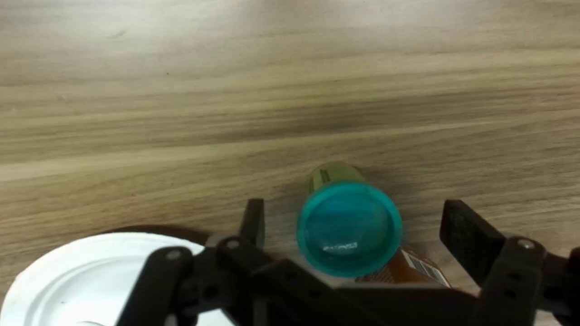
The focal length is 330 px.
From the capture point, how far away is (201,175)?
21.0 cm

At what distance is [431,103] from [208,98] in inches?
5.14

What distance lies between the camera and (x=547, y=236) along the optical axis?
0.726 feet

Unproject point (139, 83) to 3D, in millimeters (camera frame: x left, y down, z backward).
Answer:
(88, -47, -193)

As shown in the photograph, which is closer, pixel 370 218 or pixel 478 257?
pixel 478 257

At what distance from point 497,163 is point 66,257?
27.3 centimetres

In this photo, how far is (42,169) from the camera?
0.684 feet

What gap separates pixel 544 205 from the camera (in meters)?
0.214

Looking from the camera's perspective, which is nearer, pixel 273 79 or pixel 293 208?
pixel 273 79

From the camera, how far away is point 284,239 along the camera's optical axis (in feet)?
0.733

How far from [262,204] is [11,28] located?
0.571ft

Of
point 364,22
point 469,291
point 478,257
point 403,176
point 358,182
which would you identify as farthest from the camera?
point 469,291

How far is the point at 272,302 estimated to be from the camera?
0.292ft

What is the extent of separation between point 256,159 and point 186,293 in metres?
0.112

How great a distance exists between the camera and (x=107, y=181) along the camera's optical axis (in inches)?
8.31

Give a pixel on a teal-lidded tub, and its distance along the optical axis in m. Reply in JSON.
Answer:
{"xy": [349, 228], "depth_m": 0.165}

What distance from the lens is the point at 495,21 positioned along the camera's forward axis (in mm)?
181

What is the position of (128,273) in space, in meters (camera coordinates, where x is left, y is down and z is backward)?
(0.112, 0.075, -0.229)
